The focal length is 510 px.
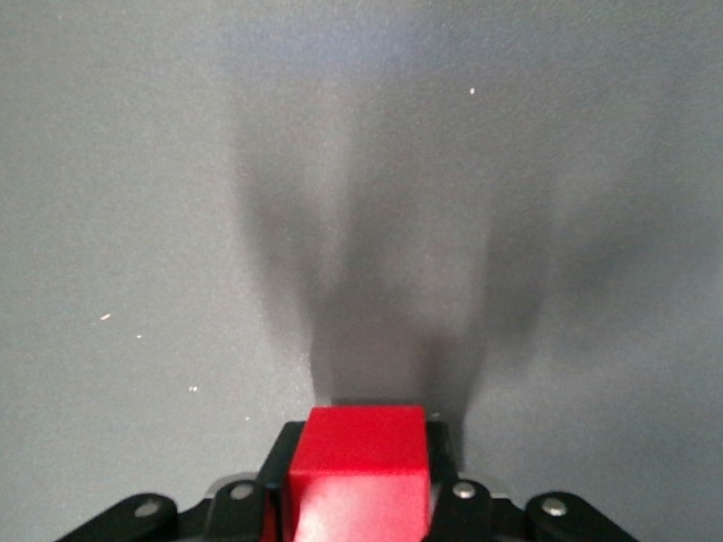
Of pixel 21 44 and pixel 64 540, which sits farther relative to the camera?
pixel 21 44

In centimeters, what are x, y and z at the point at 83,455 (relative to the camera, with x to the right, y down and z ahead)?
(-10.2, 6.8, 19.1)

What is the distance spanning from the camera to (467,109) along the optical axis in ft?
0.45

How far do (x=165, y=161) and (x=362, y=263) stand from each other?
64 mm

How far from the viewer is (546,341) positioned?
6.08 inches

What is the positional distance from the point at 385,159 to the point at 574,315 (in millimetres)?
73

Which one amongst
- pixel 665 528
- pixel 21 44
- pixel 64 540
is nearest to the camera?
pixel 64 540

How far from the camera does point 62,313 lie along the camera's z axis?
0.17 m

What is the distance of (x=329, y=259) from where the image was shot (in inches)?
6.09

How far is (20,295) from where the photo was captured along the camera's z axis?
0.565ft

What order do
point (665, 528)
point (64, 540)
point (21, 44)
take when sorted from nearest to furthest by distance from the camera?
point (64, 540) → point (21, 44) → point (665, 528)

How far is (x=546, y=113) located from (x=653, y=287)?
60 mm

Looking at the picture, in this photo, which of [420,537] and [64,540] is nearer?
[64,540]

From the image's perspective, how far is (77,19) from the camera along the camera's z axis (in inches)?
5.57

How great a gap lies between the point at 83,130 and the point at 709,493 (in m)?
0.23

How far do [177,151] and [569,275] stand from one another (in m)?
0.12

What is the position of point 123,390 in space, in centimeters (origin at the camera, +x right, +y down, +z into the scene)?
(-8.2, 4.1, 17.9)

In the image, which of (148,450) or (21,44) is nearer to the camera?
(21,44)

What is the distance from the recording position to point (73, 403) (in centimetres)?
18.4

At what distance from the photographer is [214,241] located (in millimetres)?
157

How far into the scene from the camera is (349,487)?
0.398 ft

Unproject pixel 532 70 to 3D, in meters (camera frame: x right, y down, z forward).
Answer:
(0.044, -0.052, 0.131)

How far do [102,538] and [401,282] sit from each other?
0.10 meters
